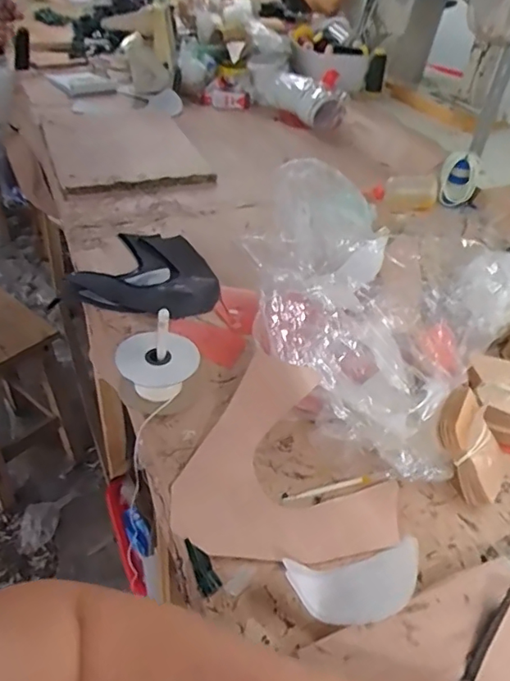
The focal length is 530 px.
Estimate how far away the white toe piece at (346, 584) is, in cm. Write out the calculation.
Endpoints: (285, 575), (418, 551)
Actual size ≈ 11.8 cm
Size in the image = √((418 − 285)² + (575 − 551)²) = 135 px
Distance from the camera = focal length × actual size ÷ size in the image = 530 × 11.8 ÷ 135 = 46.3 cm
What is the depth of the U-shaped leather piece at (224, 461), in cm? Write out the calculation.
Endpoints: (172, 485), (397, 485)
Actual size ≈ 20.9 cm
Size in the image = 397 − 172 = 225 px
Distance from the camera = focal length × actual size ÷ size in the image = 530 × 20.9 ÷ 225 = 49.2 cm
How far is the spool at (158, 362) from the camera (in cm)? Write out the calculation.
Endpoints: (163, 309), (163, 415)
Actual size ≈ 11.9 cm
Size in the image = 415 − 309 = 106 px
Distance from the camera = focal length × actual size ÷ size in the image = 530 × 11.9 ÷ 106 = 59.5 cm
